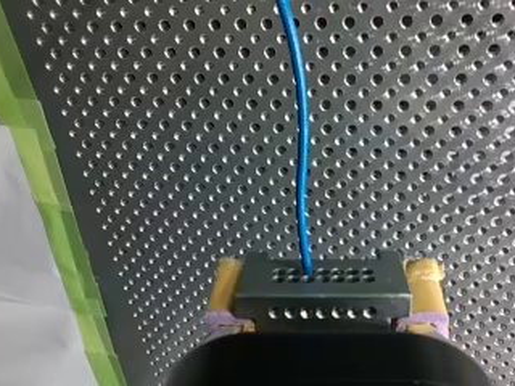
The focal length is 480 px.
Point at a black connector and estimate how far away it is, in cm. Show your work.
Pixel: (325, 303)
Endpoints: (235, 291), (407, 291)
Size in the image = 407 − 235 = 172 px
Physical size ≈ 4.0 cm
Depth = focal length × physical size / size in the image = 480 × 4.0 / 172 = 11.2 cm
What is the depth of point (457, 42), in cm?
33.8
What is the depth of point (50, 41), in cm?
38.9
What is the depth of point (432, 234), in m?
0.42
